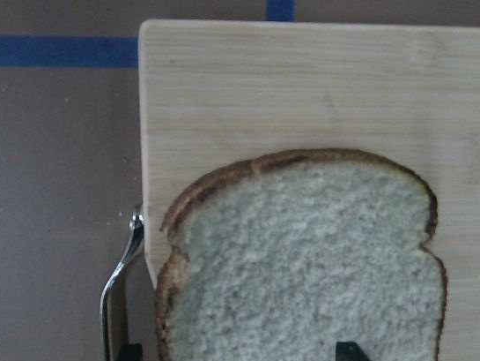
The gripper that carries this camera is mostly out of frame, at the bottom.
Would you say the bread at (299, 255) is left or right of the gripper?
right
